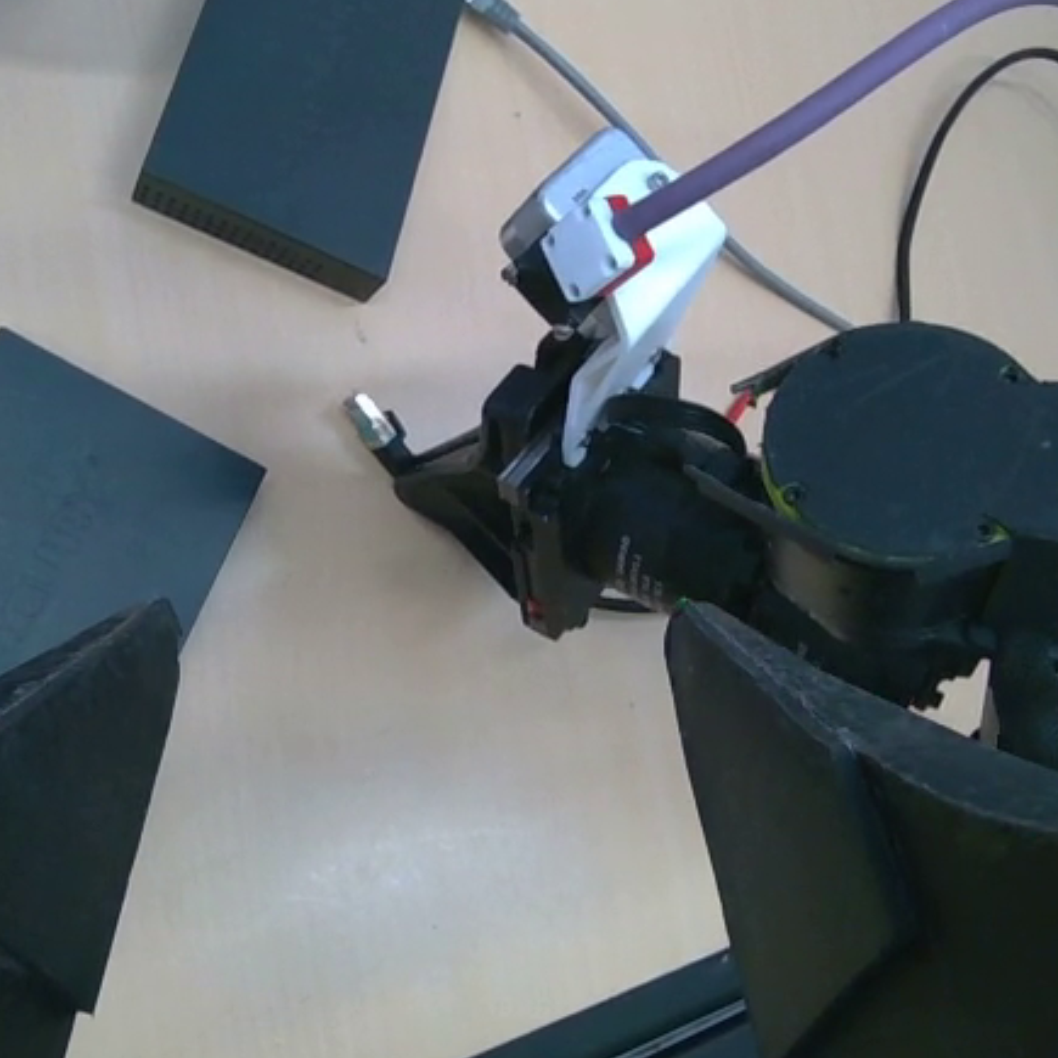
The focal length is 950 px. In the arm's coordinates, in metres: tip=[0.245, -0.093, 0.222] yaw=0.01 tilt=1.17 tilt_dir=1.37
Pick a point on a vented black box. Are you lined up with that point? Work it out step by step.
Vented black box: pixel (293, 130)
Spot straight below the gripper: (178, 689)
Offset right in the picture: about 0.024 m
Offset up in the picture: about 0.211 m
Picture right, in the arm's axes = (cos(yaw), sin(yaw)) = (cos(0.01), sin(0.01)) = (1.000, 0.010)
Picture up, in the arm's axes = (-sin(yaw), cos(yaw)) = (-0.010, 1.000)
Move = offset right * picture right + offset up * picture up = 0.024 * (1.000, 0.010) + 0.211 * (-0.010, 1.000) = (0.022, 0.211) m
New position = tip + move = (0.245, -0.093) + (0.022, 0.211) = (0.267, 0.118) m
Length of the move = sqrt(0.022^2 + 0.211^2) = 0.212 m
Lined up (within 0.02 m)? 0.212 >= 0.02, so no
